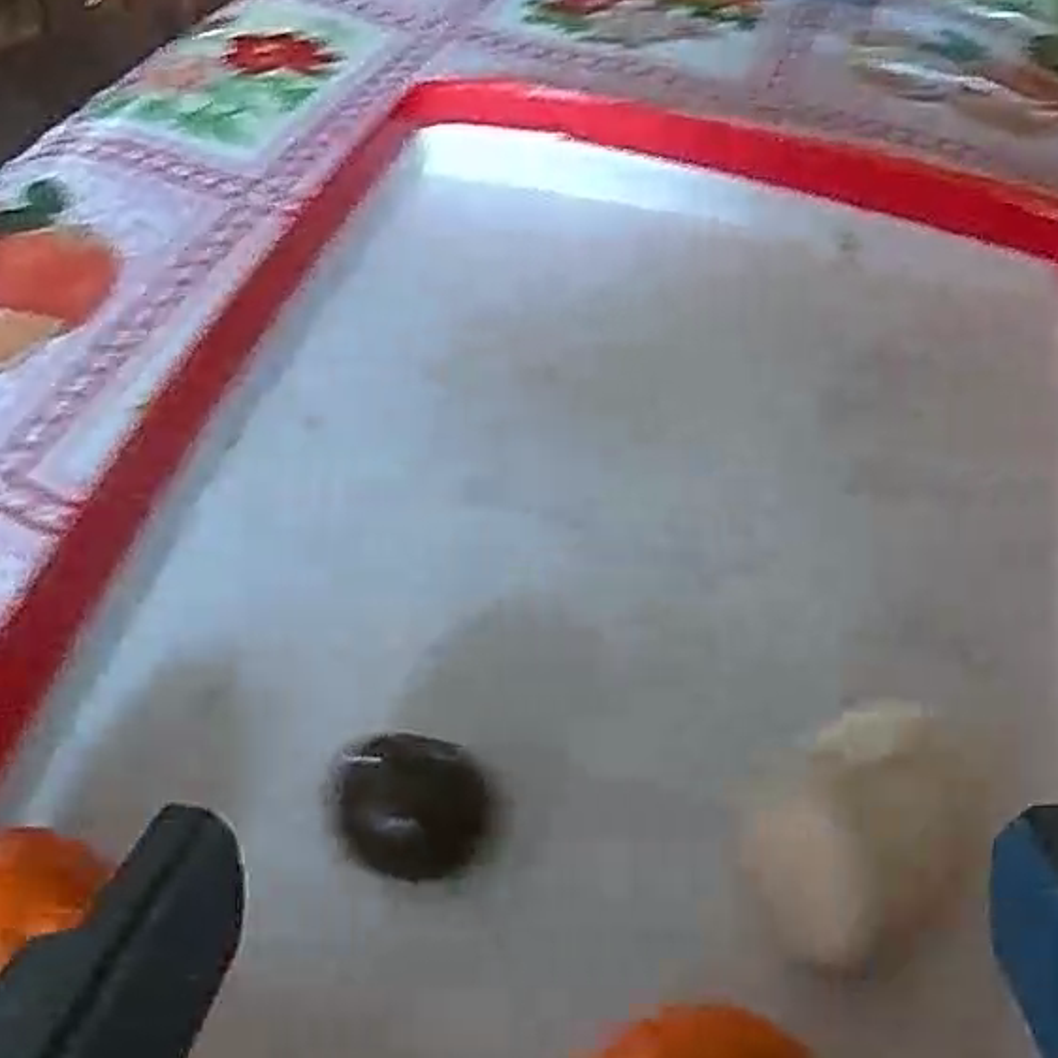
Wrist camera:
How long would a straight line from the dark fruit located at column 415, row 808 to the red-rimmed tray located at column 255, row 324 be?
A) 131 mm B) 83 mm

A

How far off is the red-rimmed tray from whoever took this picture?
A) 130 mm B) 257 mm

B

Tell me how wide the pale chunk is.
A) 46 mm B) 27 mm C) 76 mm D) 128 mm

A

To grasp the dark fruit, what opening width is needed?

28 mm

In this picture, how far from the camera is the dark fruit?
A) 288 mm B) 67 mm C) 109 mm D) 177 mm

D

